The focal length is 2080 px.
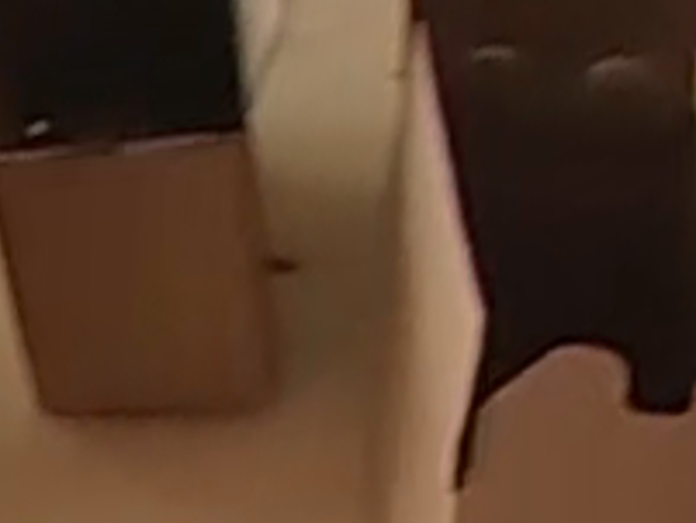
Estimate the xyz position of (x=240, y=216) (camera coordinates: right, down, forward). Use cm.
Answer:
(-4.6, -1.9, 88.8)

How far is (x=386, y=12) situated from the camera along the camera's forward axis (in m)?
1.04

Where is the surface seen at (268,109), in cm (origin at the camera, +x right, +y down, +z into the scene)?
(-3.8, -7.3, 100.3)

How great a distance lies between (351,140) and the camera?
3.462 ft

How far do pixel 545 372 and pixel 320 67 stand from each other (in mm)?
445

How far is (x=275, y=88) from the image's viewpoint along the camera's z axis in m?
1.00

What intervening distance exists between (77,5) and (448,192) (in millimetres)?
276

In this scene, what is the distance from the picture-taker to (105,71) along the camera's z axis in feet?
3.05

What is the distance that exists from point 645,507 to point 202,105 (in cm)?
41.7

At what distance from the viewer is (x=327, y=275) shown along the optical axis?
951 millimetres

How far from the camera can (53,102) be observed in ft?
3.06

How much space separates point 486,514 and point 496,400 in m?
0.04

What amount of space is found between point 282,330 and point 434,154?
268mm

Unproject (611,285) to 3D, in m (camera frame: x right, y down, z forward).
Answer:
(0.096, 0.009, 0.782)

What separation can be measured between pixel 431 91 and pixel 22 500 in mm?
220

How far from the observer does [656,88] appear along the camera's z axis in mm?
760

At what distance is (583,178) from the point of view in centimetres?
76.5

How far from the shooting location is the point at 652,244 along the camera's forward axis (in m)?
0.79
